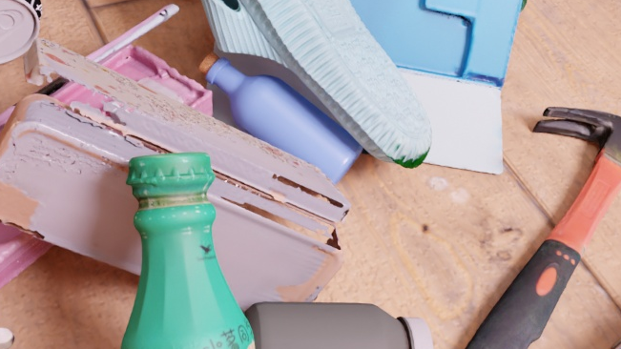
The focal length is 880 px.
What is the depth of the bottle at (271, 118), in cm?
63.4
